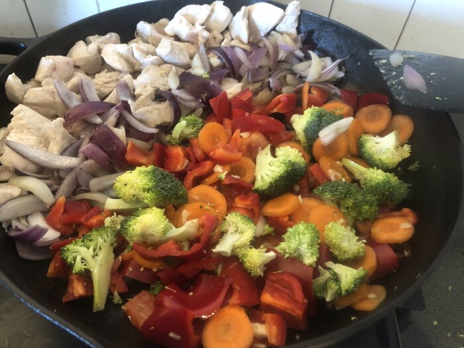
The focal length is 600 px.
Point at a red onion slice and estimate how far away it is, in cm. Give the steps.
Pixel: (43, 156)
Edges: (5, 144), (77, 165)
Size in pixels = √((77 - 5)² + (165 - 144)²) = 75 px
True size ≈ 5.4 cm
Distance = focal length · true size / size in pixels = 600 · 5.4 / 75 = 43.2 cm
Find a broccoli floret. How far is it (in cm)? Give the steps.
Pixel: (93, 260)
Edges: (89, 232), (100, 310)
Size in pixels = √((100 - 89)² + (310 - 232)²) = 79 px
True size ≈ 5.2 cm
Distance = focal length · true size / size in pixels = 600 · 5.2 / 79 = 39.5 cm
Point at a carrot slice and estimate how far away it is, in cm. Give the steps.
Pixel: (228, 329)
Edges: (202, 335), (250, 324)
Size in pixels = √((250 - 202)² + (335 - 324)²) = 49 px
True size ≈ 3.1 cm
Distance = focal length · true size / size in pixels = 600 · 3.1 / 49 = 38.0 cm
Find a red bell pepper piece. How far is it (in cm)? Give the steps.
Pixel: (177, 248)
Edges: (143, 257), (215, 227)
Size in pixels = √((215 - 143)² + (257 - 227)²) = 78 px
True size ≈ 5.0 cm
Distance = focal length · true size / size in pixels = 600 · 5.0 / 78 = 38.5 cm
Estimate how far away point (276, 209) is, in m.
0.42
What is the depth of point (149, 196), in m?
0.41
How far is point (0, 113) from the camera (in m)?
0.48
